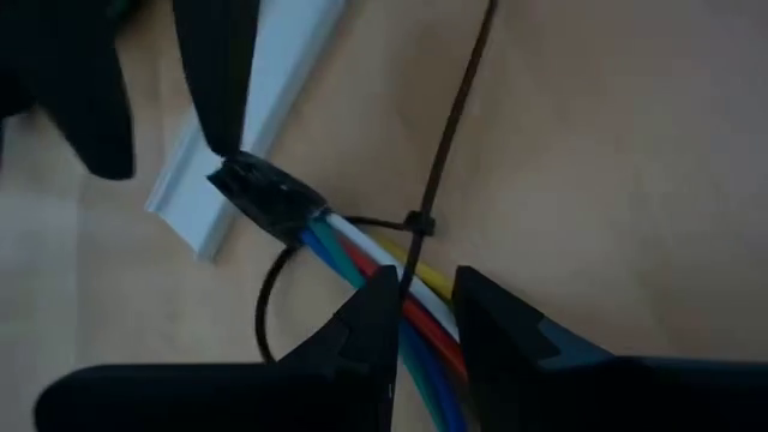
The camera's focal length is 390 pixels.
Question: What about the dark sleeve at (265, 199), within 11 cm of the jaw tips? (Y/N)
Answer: Y

